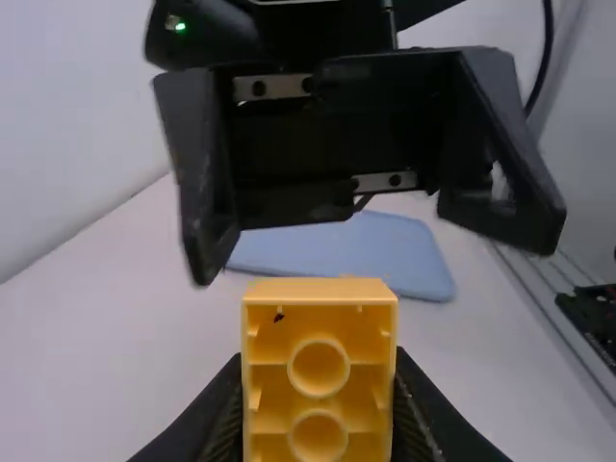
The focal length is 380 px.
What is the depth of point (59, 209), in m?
0.532
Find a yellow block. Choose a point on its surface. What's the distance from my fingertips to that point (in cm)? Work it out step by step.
Where the fingertips would meet: at (318, 371), depth ≈ 9.5 cm
Yellow block: at (320, 334), depth ≈ 7.8 cm
Ahead = object depth - fingertip depth = 7.8 - 9.5 = -1.7 cm
Right of the fingertips ≈ 0.0 cm
Down from the fingertips ≈ -1.4 cm
Straight-line distance = √(ahead² + right² + down²) = √((-1.7)² + 0.0² + (-1.4)²) = 2.2 cm
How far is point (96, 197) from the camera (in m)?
0.613
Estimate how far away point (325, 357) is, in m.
0.079
